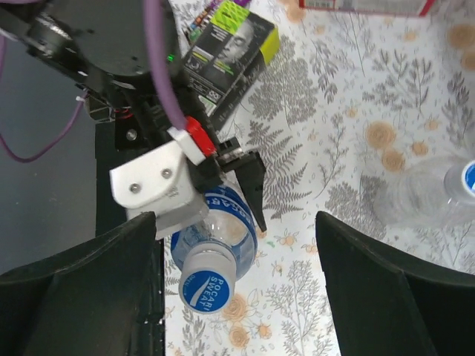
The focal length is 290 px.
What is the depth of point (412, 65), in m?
0.42
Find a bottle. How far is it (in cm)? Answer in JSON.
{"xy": [433, 196], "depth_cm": 23.8}
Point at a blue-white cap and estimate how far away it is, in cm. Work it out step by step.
Pixel: (208, 272)
Edge pixels: (202, 313), (213, 243)
Apparent size = sqrt((213 - 202)^2 + (313 - 243)^2) = 71 px
True size ≈ 3.7 cm
Depth = focal length * true size / apparent size = 290 * 3.7 / 71 = 15.1 cm
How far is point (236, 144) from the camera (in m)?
0.22
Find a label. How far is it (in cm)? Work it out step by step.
Pixel: (206, 293)
Edge pixels: (186, 301), (226, 281)
Apparent size = sqrt((226 - 186)^2 + (301 - 281)^2) = 45 px
True size ≈ 2.4 cm
Depth = focal length * true size / apparent size = 290 * 2.4 / 45 = 15.5 cm
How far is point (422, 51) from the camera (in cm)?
41.9
